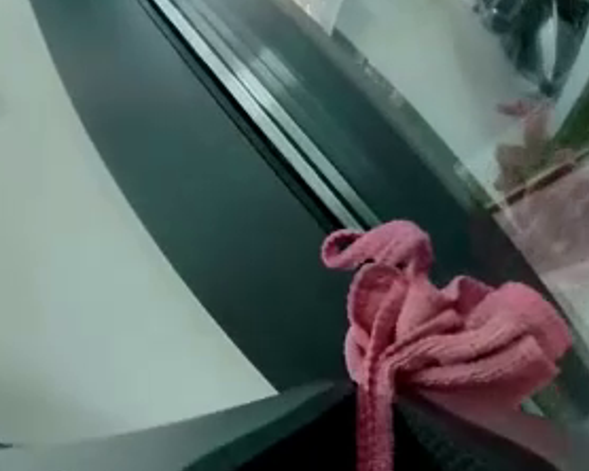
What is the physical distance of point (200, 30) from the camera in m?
0.241

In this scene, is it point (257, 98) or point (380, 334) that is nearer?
point (380, 334)

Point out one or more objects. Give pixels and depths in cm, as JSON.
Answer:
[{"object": "cloth", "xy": [437, 325], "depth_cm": 9.7}]

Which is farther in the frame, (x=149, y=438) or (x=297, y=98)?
(x=297, y=98)

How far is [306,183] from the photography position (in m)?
0.224

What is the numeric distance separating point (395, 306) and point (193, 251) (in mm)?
151

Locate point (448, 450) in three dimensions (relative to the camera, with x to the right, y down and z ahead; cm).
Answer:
(3.7, 5.7, 6.7)

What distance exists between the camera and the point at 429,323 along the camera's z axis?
9.8 centimetres

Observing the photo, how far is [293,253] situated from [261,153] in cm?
7.4

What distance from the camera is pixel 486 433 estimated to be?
6.4cm

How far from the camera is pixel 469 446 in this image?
0.204 ft

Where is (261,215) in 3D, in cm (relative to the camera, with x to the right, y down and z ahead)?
(-2.2, -1.3, 21.9)

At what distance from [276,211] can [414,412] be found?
0.158 meters

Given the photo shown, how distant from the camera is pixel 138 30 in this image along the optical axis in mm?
239

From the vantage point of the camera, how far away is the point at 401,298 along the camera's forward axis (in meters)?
0.105

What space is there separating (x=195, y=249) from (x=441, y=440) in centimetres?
18.4

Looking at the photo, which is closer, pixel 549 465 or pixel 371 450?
pixel 549 465

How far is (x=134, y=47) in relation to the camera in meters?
0.237
